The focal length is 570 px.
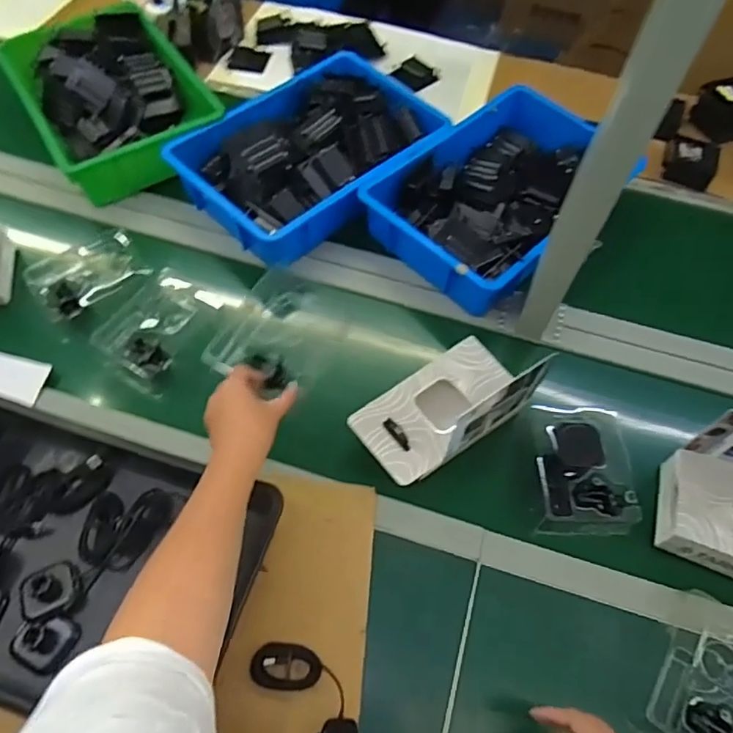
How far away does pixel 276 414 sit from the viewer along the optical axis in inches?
24.04

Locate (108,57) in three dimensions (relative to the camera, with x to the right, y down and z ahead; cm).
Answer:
(-47.3, -56.6, 103.8)

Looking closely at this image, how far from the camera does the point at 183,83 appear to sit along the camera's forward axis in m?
1.023

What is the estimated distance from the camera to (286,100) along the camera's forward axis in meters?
0.965

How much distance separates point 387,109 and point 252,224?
0.331 meters

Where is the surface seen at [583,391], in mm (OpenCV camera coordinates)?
(502, 57, 1311)

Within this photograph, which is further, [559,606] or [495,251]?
[495,251]

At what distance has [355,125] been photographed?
0.912 metres

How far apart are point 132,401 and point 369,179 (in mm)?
489

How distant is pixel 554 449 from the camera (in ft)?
2.401

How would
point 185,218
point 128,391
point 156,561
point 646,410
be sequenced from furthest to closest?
point 646,410 → point 185,218 → point 128,391 → point 156,561

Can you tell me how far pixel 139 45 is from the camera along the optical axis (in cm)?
108.0

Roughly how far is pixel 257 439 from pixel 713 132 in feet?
3.648

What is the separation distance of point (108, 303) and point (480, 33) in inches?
90.70

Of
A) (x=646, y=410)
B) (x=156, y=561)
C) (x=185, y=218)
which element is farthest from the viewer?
(x=646, y=410)

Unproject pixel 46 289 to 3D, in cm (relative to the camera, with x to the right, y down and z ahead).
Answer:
(-46.6, -11.2, 82.6)

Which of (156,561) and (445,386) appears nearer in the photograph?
(156,561)

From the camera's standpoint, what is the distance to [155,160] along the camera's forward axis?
92.6 centimetres

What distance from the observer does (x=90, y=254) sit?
0.871m

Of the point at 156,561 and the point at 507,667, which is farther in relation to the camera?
the point at 507,667

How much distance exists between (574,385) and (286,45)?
0.978 meters

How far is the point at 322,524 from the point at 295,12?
3.784 ft

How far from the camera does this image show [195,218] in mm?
1030
